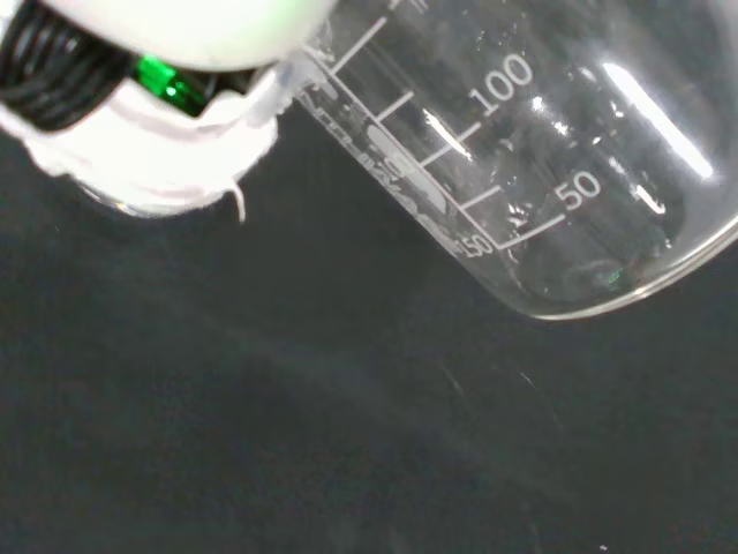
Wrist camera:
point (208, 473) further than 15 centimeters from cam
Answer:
yes
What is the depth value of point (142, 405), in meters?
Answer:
about 0.239 meters
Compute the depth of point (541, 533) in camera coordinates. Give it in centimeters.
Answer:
about 28.1 centimeters
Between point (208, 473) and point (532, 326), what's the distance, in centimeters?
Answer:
about 14.8 centimeters
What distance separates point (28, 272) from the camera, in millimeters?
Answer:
about 236 millimeters
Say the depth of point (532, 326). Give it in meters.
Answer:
about 0.305 meters
